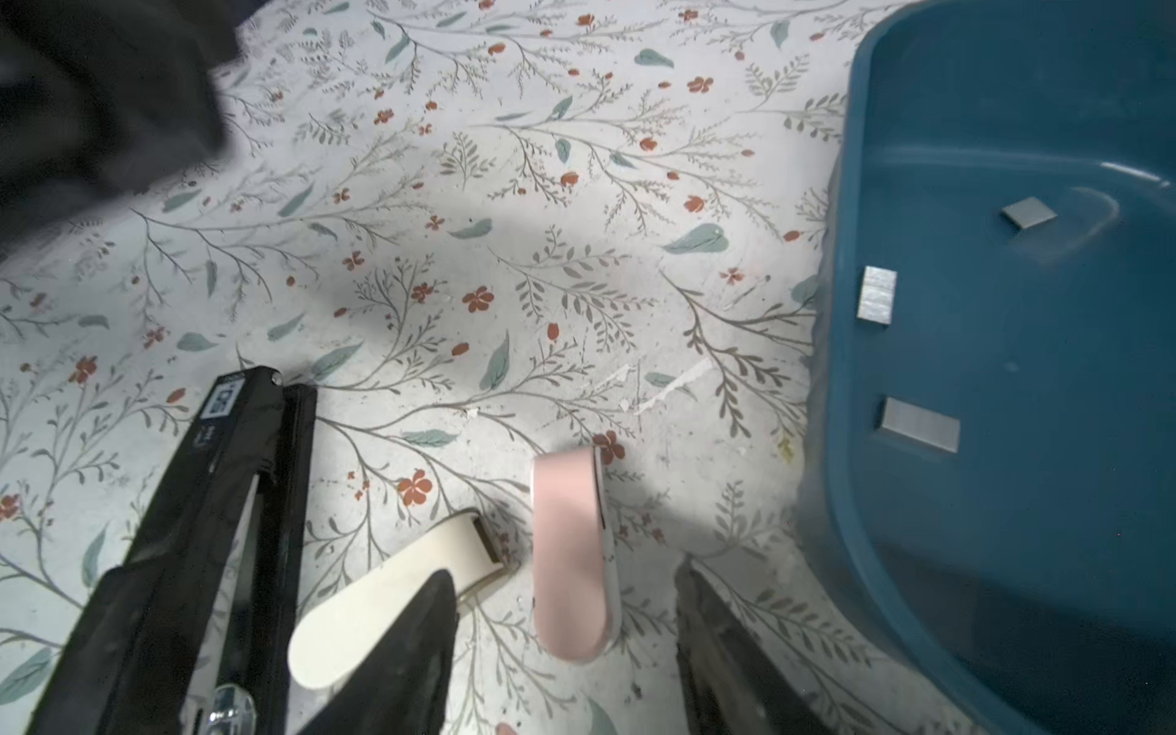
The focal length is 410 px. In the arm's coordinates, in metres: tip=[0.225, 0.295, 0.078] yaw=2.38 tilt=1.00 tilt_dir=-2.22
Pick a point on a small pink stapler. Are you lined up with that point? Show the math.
Small pink stapler: at (570, 553)
Going straight down, the gripper lands at: (579, 597)
Error right in the picture ~ -0.003 m
Error up in the picture ~ 0.011 m
Picture right, in the arm's axes = (cos(yaw), sin(yaw)) = (cos(2.38), sin(2.38)) = (-0.724, 0.690)
Picture up, in the arm's axes = (-sin(yaw), cos(yaw)) = (-0.690, -0.724)
Move = error right * picture right + error up * picture up = -0.003 * (-0.724, 0.690) + 0.011 * (-0.690, -0.724) = (-0.005, -0.010) m
New position = tip + move = (0.225, 0.295) + (-0.005, -0.010) = (0.220, 0.285) m
Length of the move = sqrt((-0.005)**2 + (-0.010)**2) = 0.011 m
Lined up (within 0.02 m)? 0.011 < 0.02, so yes
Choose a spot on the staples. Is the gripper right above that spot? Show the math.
Staples: at (919, 424)
Going straight down, the gripper lands at: (579, 597)
Error right in the picture ~ 0.124 m
Error up in the picture ~ 0.052 m
Picture right, in the arm's axes = (cos(yaw), sin(yaw)) = (cos(2.38), sin(2.38)) = (-0.724, 0.690)
Picture up, in the arm's axes = (-sin(yaw), cos(yaw)) = (-0.690, -0.724)
Move = error right * picture right + error up * picture up = 0.124 * (-0.724, 0.690) + 0.052 * (-0.690, -0.724) = (-0.126, 0.048) m
New position = tip + move = (0.225, 0.295) + (-0.126, 0.048) = (0.099, 0.343) m
Length of the move = sqrt((-0.126)**2 + 0.048**2) = 0.135 m
Lined up (within 0.02 m)? 0.135 >= 0.02, so no
